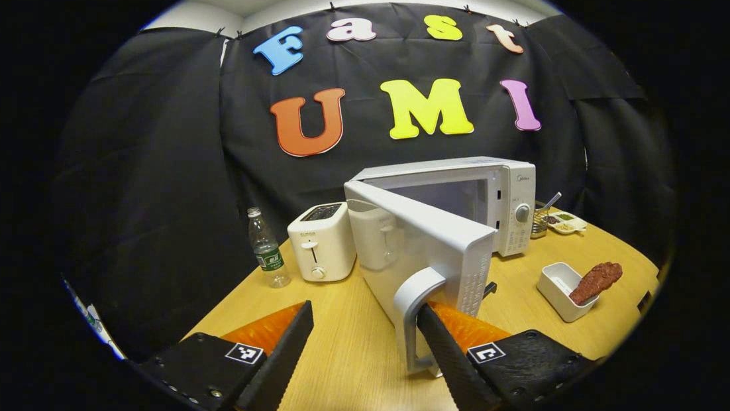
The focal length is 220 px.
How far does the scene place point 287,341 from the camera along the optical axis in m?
0.083

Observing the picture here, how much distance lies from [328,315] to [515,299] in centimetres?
33.9

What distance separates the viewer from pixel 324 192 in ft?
2.510

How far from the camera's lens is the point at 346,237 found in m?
0.464

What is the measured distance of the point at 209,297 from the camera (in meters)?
0.557

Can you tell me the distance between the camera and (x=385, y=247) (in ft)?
0.758

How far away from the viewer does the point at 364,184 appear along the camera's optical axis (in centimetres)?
34.3

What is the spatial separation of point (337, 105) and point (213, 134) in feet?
1.644

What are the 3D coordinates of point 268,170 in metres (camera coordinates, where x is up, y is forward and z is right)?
(0.154, 0.738, -0.367)

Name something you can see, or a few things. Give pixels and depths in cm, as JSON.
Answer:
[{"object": "handle", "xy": [412, 307], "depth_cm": 11.9}]

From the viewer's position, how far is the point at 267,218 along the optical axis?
2.588 feet

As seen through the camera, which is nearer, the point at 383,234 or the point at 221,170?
the point at 383,234

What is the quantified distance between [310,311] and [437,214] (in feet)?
0.412

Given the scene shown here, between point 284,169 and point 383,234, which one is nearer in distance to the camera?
point 383,234

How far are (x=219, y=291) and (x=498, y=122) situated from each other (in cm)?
134.2

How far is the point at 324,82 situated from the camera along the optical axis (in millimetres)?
690

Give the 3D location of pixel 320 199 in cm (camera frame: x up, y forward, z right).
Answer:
(2.7, 76.9, -16.5)

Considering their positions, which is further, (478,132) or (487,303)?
(478,132)
